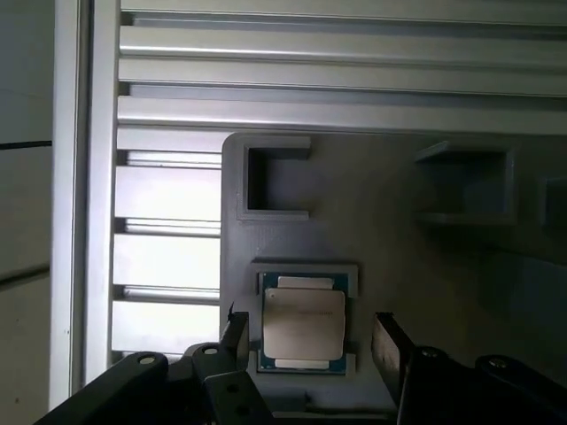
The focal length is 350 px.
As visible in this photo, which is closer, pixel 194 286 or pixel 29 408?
pixel 194 286

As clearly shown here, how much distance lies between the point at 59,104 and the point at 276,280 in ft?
0.525

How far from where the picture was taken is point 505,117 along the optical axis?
0.648ft

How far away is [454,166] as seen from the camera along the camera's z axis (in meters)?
0.192

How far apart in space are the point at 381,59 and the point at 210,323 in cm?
18.1

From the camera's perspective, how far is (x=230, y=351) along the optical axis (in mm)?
116

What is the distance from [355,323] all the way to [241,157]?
0.112 m

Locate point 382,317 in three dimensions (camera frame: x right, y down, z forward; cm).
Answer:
(4.1, 4.2, 14.6)

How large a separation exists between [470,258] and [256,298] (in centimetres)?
12.1

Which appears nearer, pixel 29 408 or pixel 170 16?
pixel 170 16

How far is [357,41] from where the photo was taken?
198 millimetres

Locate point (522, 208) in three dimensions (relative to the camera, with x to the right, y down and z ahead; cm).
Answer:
(13.3, -0.5, 19.3)

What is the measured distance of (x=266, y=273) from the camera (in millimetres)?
185

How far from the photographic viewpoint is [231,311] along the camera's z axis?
0.640ft

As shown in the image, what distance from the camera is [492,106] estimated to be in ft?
0.651

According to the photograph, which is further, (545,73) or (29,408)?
(29,408)

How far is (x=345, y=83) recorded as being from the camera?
19.9 cm

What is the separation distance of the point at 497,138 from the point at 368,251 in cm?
9.8

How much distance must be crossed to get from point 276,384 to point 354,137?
145mm

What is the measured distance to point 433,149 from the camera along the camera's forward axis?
0.169 metres

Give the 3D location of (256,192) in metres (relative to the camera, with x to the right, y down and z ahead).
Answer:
(-0.014, -0.012, 0.177)
